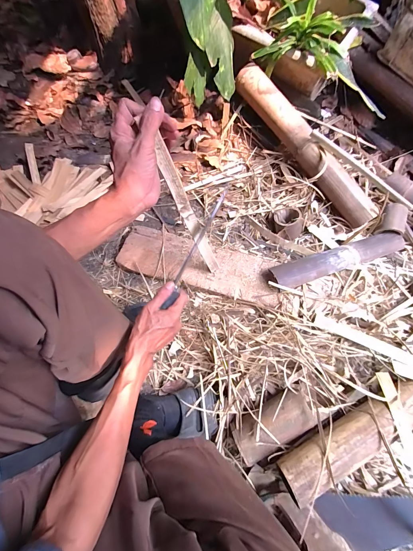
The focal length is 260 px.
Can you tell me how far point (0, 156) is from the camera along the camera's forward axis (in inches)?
35.66

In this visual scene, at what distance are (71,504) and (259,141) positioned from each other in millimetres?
933

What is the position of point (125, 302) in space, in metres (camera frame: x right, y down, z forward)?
(-0.211, 0.070, 0.673)

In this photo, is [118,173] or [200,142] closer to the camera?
[118,173]

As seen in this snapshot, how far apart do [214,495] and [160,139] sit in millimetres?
466

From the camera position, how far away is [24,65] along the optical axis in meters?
1.078

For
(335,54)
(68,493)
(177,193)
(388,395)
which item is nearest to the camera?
(68,493)

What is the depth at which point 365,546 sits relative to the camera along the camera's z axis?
1.461ft

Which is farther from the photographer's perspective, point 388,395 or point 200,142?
point 200,142

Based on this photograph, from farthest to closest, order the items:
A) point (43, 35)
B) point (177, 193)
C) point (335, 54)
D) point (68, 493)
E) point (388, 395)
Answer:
1. point (43, 35)
2. point (335, 54)
3. point (388, 395)
4. point (177, 193)
5. point (68, 493)

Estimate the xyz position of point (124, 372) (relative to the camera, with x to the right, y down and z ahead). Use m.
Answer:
(-0.125, 0.148, 0.396)

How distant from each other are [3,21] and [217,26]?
1.384 meters

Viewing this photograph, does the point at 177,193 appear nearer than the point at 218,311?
Yes

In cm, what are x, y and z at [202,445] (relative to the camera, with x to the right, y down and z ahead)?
(-0.7, 28.7, 43.8)

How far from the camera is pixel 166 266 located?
0.679 metres

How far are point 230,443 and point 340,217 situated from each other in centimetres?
63.8

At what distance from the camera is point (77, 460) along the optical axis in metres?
0.329

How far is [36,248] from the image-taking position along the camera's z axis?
7.90 inches

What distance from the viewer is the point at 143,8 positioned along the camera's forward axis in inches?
34.89

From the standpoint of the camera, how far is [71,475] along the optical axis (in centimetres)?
31.9

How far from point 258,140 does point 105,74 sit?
706 millimetres

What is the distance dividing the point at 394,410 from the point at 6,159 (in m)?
1.305

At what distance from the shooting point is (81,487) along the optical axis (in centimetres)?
30.5
